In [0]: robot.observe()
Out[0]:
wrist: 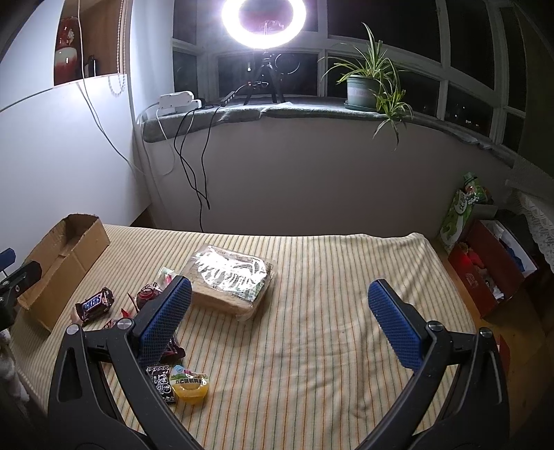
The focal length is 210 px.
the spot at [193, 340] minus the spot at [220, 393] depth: 5 cm
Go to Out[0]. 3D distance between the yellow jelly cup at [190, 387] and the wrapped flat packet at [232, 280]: 14 cm
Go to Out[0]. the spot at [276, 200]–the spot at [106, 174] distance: 57 cm
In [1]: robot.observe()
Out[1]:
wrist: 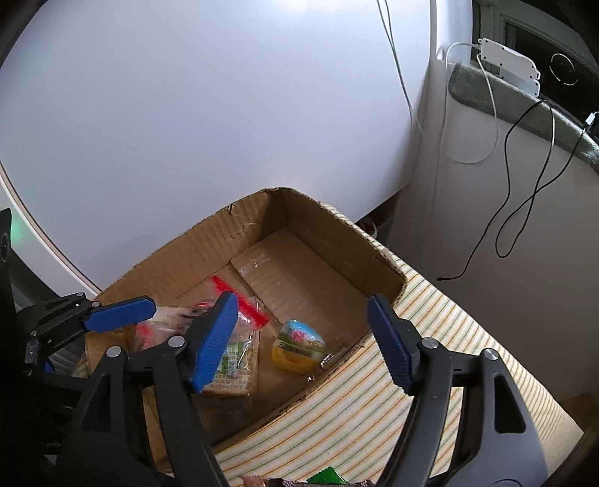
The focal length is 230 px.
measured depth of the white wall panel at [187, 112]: 16 cm
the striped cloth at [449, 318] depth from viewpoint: 18 cm
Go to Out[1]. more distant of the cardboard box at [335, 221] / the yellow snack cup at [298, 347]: The cardboard box
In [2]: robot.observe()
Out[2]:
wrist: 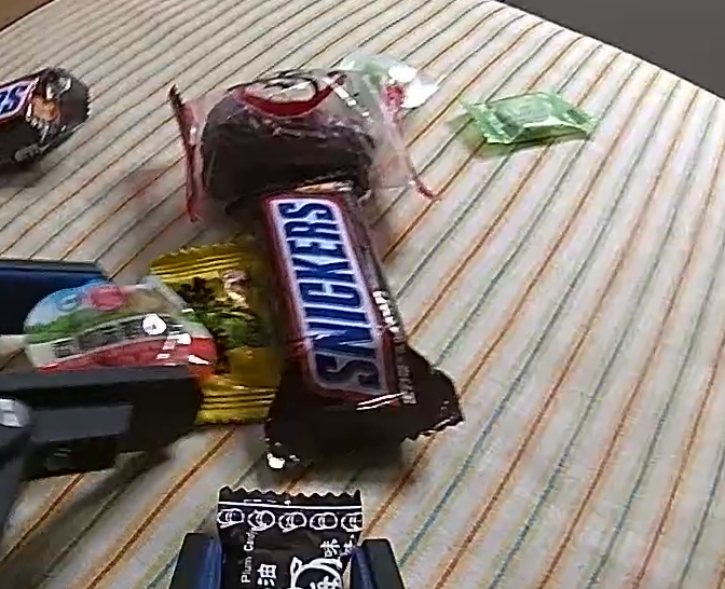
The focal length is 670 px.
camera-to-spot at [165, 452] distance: 14 cm
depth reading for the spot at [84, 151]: 21 cm
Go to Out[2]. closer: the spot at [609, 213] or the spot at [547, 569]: The spot at [547, 569]
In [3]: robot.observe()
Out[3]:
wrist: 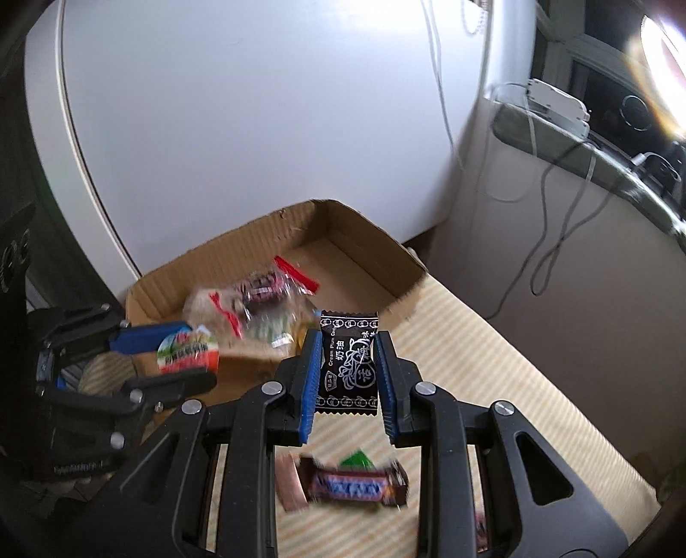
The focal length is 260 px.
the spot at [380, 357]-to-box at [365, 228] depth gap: 18 cm
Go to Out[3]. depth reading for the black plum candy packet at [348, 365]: 11 cm
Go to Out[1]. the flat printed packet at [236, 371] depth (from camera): 14 cm
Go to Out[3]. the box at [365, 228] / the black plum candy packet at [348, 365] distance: 20 cm
